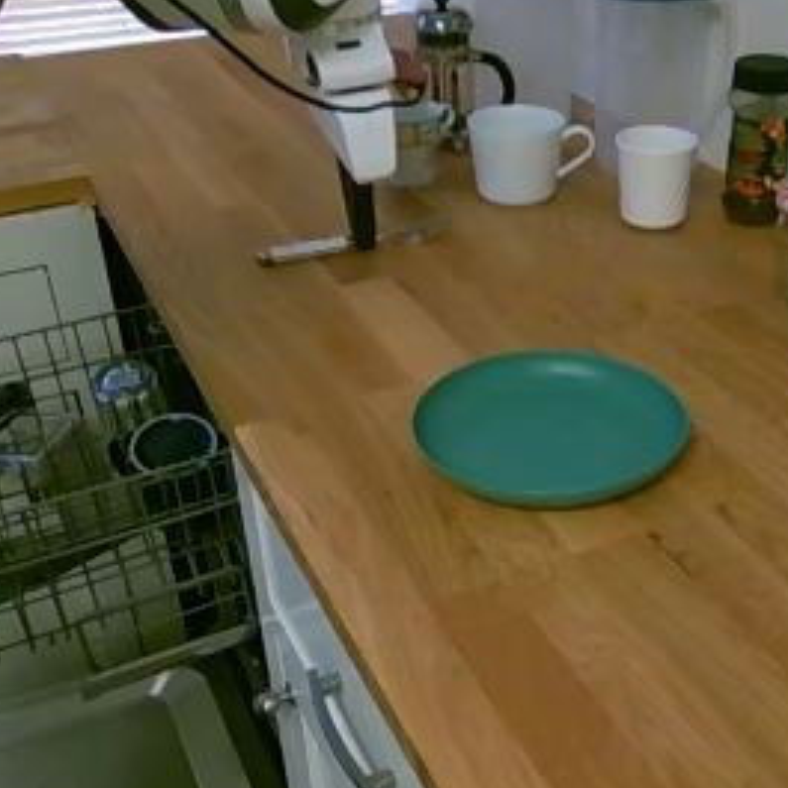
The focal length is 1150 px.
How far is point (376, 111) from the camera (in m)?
0.968
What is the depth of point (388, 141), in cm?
98.0
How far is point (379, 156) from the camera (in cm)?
98.3
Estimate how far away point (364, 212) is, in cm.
108.8
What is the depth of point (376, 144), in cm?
97.8
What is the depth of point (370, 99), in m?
0.966
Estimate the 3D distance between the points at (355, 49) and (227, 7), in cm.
11.8
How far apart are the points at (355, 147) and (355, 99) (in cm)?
3.9
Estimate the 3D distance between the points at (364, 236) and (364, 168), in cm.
12.9
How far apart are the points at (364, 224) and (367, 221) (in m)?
0.004
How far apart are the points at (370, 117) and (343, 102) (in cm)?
2.5
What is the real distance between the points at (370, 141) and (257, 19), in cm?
13.5
